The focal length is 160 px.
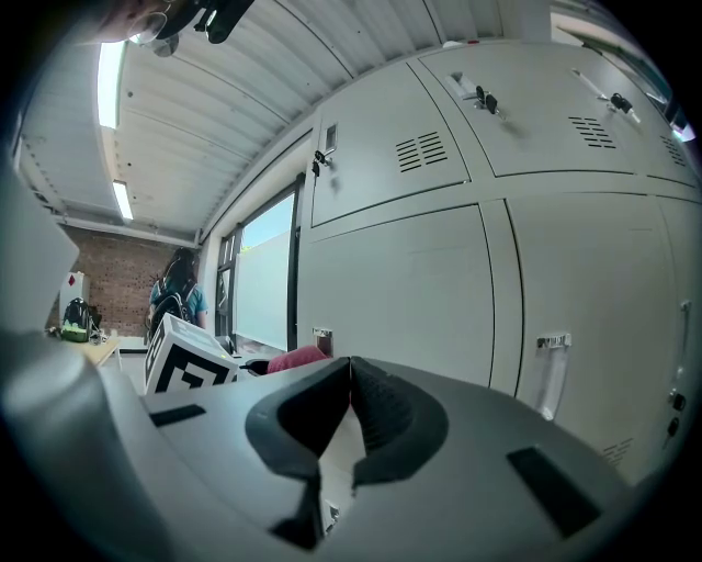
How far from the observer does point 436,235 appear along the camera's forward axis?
17.8cm

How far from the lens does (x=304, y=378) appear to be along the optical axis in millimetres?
80

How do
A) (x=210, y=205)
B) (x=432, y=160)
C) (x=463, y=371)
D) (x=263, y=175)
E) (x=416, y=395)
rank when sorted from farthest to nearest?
(x=210, y=205) → (x=263, y=175) → (x=432, y=160) → (x=463, y=371) → (x=416, y=395)

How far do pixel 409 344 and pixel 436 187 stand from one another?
0.644 ft

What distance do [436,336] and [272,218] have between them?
2.158 metres

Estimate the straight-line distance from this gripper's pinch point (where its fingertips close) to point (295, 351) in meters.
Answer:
0.143

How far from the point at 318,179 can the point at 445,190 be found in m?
0.246

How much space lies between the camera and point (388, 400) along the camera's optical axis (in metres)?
0.071

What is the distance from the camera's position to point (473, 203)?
0.510ft

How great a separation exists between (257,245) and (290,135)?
1380 millimetres

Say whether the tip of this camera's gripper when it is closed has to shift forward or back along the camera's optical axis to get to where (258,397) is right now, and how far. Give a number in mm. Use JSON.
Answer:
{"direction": "back", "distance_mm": 49}

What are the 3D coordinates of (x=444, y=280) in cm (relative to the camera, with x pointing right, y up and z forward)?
(10.2, -0.2, 16.8)

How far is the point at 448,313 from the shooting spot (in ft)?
0.532

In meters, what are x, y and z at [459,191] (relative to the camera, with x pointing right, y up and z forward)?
(0.128, 0.104, 0.165)

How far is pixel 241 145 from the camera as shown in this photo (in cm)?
128.3

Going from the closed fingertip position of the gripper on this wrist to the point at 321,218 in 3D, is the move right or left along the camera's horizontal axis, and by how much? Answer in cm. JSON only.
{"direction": "left", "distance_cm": 4.6}

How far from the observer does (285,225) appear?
5.499 ft

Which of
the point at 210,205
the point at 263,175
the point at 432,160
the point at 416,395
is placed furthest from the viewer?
the point at 210,205

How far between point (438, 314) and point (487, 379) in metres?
0.090

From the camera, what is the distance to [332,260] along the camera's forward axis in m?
0.259

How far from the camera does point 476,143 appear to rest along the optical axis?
0.493 ft

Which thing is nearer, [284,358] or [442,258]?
[442,258]

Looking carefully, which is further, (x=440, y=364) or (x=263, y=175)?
(x=263, y=175)

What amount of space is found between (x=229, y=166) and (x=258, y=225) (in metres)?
0.862

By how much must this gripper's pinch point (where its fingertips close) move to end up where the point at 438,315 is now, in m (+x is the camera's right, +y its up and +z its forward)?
(0.102, 0.013, 0.061)

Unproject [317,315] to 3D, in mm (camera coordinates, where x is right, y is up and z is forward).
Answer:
(-56, -60, 264)

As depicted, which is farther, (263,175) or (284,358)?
(263,175)
